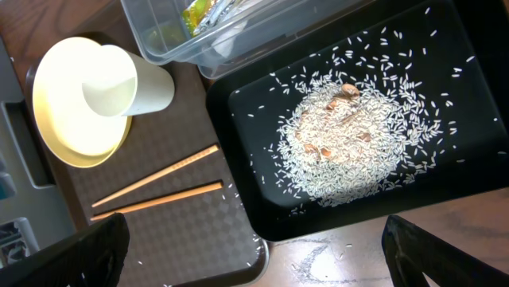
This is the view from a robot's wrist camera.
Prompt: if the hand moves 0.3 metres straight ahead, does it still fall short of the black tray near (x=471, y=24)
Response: nope

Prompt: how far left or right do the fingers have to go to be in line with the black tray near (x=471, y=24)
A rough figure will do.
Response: right by 0.20 metres

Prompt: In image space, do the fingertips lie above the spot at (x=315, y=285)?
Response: yep

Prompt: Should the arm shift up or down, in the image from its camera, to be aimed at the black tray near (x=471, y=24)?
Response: up

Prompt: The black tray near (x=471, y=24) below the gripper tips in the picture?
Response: nope

